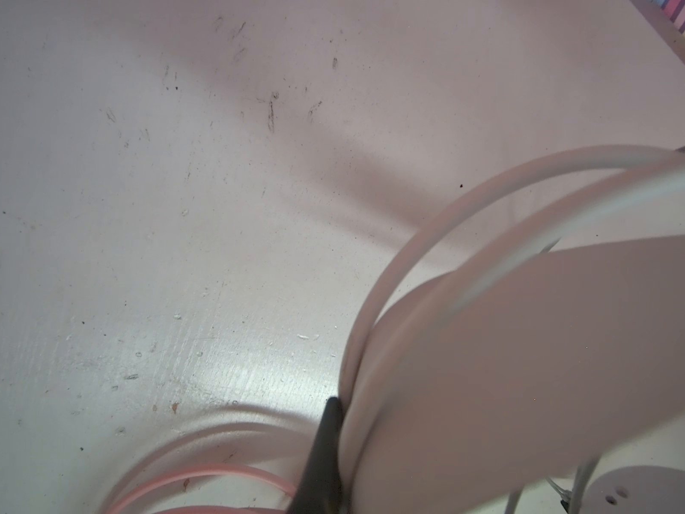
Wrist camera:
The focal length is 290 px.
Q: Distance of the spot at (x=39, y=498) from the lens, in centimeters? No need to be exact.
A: 19 cm
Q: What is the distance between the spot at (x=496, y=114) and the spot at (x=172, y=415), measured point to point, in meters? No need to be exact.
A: 0.32 m
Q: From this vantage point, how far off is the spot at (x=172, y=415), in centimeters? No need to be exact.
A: 21 cm
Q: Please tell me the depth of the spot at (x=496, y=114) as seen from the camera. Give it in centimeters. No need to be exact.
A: 23 cm
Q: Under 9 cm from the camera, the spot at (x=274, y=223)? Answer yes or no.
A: no
